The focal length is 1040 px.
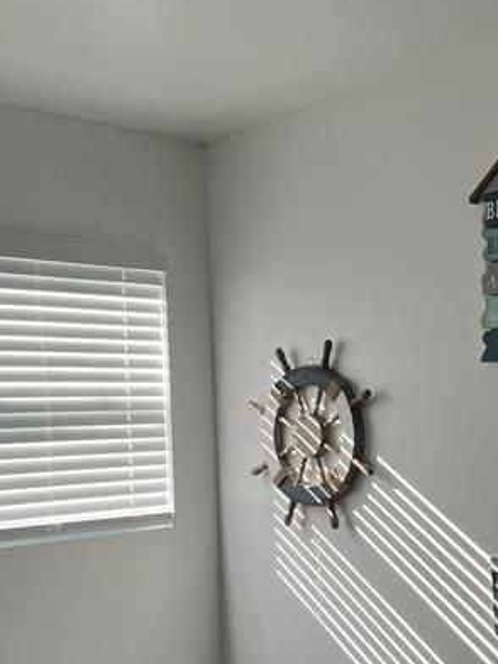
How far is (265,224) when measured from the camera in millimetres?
3336

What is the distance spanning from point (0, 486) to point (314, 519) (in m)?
0.92

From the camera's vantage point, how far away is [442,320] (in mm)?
2714

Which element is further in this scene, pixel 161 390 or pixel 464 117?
pixel 161 390

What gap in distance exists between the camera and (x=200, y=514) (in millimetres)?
3459

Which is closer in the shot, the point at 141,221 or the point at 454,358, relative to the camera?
the point at 454,358

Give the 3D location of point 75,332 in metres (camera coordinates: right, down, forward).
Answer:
(-0.53, 0.01, 3.22)

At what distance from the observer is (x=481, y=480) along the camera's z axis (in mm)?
2588

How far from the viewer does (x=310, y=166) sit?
3176 mm

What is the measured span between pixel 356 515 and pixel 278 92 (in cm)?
123

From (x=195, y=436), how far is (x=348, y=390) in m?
0.72

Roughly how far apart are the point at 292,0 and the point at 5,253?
1166 mm

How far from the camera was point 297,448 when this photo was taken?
10.3 feet

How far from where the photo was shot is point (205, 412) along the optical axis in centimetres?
352

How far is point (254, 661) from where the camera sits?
3.30 m

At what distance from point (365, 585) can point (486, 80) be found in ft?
4.57

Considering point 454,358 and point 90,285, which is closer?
point 454,358

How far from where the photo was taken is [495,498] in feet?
8.36

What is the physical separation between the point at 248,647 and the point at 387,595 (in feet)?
2.32

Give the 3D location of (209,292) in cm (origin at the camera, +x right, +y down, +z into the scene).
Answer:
(-13, -13, 356)

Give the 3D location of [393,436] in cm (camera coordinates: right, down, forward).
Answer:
(40, 29, 284)
